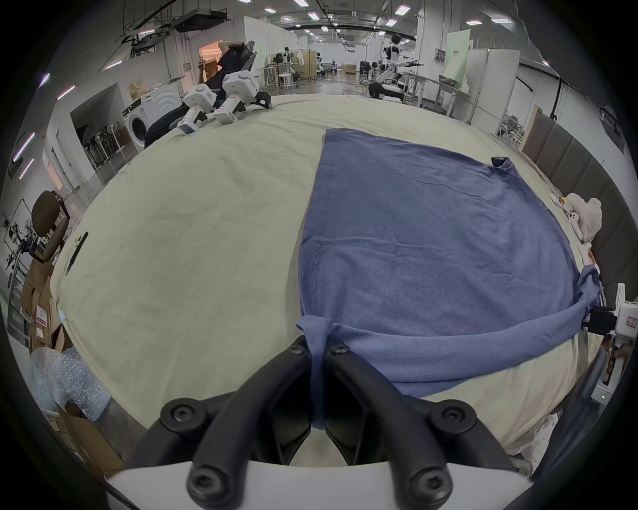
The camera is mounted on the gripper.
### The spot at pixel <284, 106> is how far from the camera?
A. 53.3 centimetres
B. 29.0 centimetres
A.

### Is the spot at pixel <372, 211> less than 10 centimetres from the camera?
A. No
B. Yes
A.

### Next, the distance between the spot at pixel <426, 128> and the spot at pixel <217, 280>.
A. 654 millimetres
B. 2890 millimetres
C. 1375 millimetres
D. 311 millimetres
A.

